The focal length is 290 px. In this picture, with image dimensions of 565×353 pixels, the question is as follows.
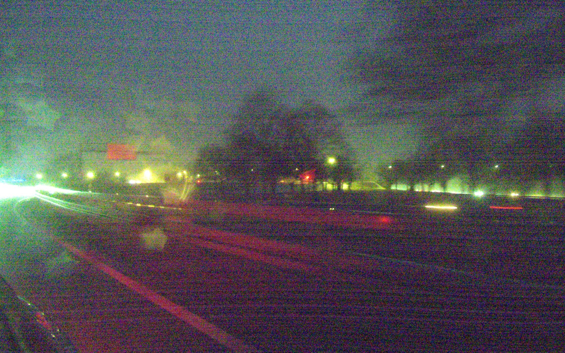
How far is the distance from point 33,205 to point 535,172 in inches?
1782

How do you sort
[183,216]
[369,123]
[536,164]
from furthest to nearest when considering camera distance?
[536,164]
[183,216]
[369,123]

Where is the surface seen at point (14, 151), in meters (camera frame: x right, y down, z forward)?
(-45.05, -4.08, 50.15)

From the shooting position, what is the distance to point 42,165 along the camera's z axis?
198 feet

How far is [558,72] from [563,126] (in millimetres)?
33138

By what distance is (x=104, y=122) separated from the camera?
44.1 metres

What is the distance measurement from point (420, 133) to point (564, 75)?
4.41 meters

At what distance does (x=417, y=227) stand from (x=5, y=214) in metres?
17.9

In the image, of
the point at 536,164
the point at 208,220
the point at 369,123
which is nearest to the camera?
the point at 369,123

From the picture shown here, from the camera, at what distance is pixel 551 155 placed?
1187 inches

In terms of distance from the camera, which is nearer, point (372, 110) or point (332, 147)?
point (372, 110)

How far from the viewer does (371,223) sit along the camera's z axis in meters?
12.5

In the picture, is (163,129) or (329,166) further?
(163,129)

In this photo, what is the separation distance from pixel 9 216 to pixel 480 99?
718 inches

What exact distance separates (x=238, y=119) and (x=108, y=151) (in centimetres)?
2305

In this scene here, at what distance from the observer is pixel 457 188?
729 cm

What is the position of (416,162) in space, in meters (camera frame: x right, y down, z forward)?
(26.53, -2.41, 56.35)

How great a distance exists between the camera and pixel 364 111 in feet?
28.3

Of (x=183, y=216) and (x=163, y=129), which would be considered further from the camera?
(x=163, y=129)

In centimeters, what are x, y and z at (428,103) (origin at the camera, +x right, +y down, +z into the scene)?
(379, -177, 738)

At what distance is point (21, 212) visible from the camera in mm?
14736

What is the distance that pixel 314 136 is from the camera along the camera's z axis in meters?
39.9

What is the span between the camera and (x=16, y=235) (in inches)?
326
